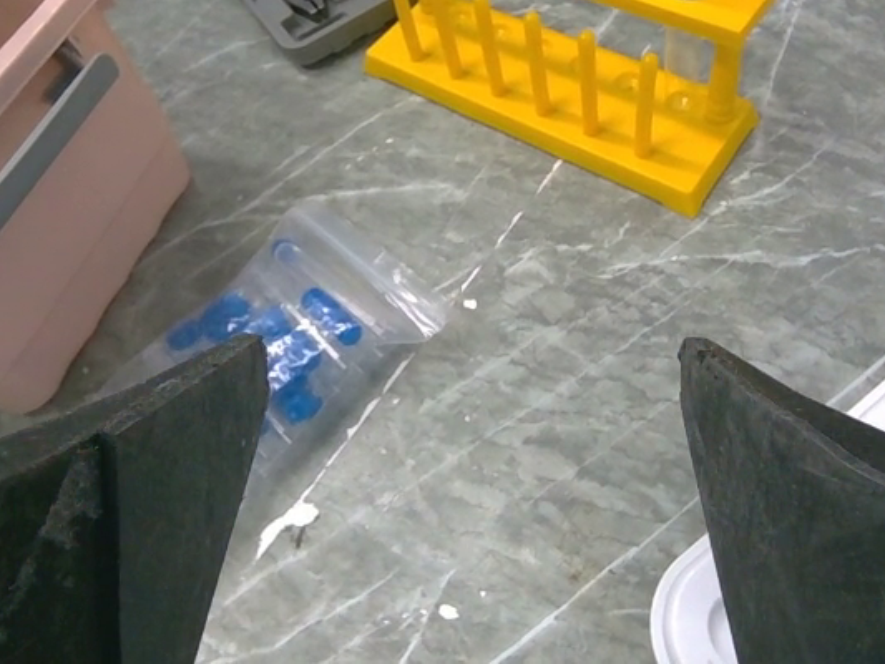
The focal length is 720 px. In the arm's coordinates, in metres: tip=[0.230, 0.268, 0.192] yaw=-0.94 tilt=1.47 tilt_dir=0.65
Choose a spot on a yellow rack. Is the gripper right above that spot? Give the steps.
Yellow rack: at (555, 90)
Spot straight below the gripper: (562, 552)
Error right in the picture ≈ 0.009 m
Error up in the picture ≈ 0.245 m
Picture right, in the arm's axes = (cos(yaw), sin(yaw)) = (cos(-0.94), sin(-0.94)) = (0.590, -0.808)
Picture up, in the arm's axes = (-sin(yaw), cos(yaw)) = (0.808, 0.590)
Move = error right · picture right + error up · picture up = 0.009 · (0.590, -0.808) + 0.245 · (0.808, 0.590) = (0.203, 0.137) m
New position = tip + move = (0.230, 0.268) + (0.203, 0.137) = (0.433, 0.405) m
Distance to move = √(0.203² + 0.137²) = 0.245 m
Lined up (within 0.02 m)? 0.245 ≥ 0.02, so no
